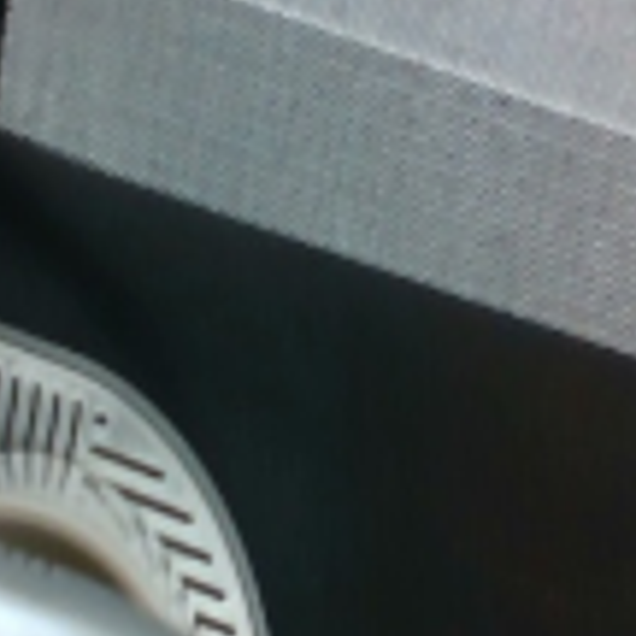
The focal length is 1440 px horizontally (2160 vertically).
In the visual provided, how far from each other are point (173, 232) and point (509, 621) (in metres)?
0.125

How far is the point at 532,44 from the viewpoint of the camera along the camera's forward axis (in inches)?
17.07

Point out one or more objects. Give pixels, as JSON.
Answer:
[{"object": "drip tray", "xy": [97, 497]}]

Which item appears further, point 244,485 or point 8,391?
point 244,485

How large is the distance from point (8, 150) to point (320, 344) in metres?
0.097

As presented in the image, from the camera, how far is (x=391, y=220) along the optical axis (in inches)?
16.75

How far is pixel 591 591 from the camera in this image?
1.419ft

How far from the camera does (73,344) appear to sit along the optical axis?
407mm

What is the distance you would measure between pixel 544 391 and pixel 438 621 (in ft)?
0.180

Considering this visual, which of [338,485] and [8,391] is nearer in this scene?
[8,391]

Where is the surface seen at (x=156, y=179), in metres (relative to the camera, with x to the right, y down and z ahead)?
(-0.046, -0.026, 0.414)

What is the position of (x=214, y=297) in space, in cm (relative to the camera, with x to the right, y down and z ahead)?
(-3.0, -0.4, 41.6)

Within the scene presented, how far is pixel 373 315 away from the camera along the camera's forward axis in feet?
1.390

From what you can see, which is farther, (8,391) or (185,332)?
(185,332)

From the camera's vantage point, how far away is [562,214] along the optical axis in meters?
0.434

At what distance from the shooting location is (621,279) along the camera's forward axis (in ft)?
1.431

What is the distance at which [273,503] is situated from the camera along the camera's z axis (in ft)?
1.368

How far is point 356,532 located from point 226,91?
93 millimetres
